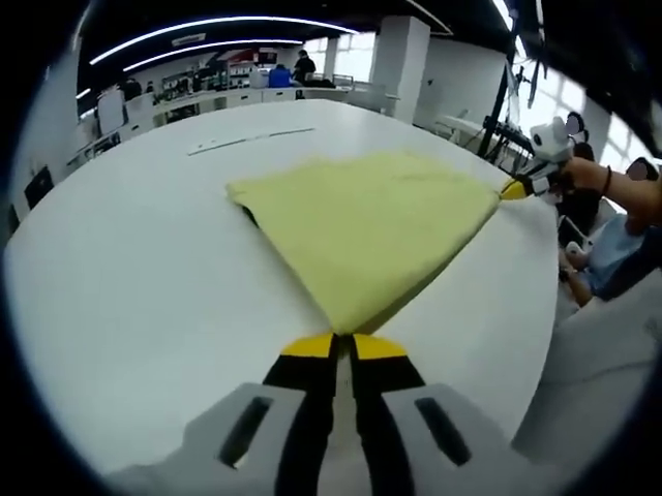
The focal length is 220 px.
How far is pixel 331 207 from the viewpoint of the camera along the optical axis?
0.708 ft

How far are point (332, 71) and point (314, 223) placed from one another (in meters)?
6.219

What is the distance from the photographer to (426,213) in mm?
232

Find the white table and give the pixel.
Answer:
[134, 289]

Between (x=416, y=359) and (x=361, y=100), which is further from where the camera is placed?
(x=361, y=100)

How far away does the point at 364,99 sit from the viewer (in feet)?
7.786

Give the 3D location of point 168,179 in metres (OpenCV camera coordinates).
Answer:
(-0.279, -0.105, 0.259)

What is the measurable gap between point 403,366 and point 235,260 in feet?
0.489

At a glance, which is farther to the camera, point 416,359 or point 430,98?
point 430,98

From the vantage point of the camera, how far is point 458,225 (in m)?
0.229

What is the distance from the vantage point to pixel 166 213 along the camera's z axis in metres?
0.202

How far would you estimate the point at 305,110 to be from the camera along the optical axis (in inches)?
26.31

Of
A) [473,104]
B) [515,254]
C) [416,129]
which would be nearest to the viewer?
[515,254]

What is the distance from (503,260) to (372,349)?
206mm

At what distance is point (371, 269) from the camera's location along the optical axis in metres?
0.163

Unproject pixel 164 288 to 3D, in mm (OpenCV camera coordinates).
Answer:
(-146, 37, 135)

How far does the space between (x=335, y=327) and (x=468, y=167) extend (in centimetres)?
48.1

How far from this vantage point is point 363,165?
306 mm
